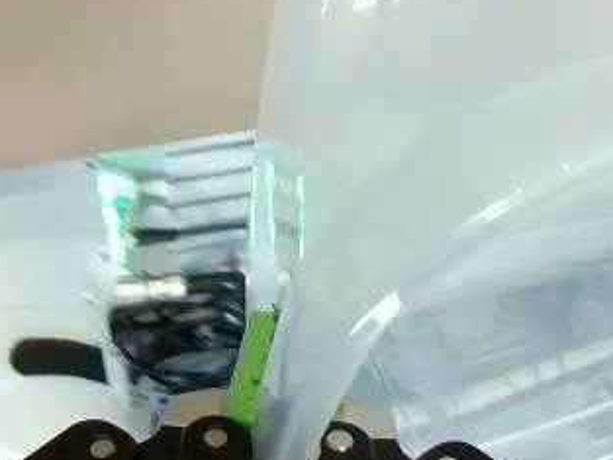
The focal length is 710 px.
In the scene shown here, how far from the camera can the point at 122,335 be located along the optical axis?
2.186ft

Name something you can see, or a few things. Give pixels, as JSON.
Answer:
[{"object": "tub", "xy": [535, 98]}]

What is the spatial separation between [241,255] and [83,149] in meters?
0.313

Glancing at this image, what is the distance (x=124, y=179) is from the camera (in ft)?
1.701

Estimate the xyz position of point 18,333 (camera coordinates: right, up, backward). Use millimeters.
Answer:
(-159, -60, -371)

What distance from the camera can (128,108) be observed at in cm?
31.2

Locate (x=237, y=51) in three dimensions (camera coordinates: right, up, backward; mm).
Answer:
(-30, 79, -309)

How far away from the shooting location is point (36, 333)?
37.4 cm

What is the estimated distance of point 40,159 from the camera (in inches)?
12.45

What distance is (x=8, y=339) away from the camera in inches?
14.49

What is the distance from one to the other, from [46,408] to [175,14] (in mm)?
212

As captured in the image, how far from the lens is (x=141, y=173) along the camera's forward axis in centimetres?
52.7

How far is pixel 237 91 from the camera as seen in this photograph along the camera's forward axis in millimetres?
327

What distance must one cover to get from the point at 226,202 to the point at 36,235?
200 millimetres
